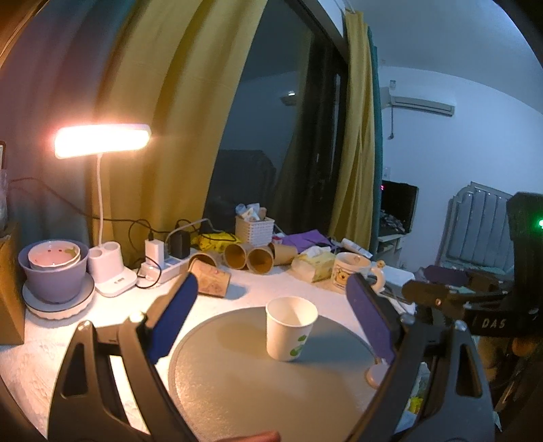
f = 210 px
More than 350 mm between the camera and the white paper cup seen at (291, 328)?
No
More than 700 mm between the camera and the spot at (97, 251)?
No
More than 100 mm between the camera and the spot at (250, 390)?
Yes
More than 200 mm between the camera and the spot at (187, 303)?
No
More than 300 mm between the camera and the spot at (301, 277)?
Yes
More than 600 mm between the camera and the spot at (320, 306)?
No
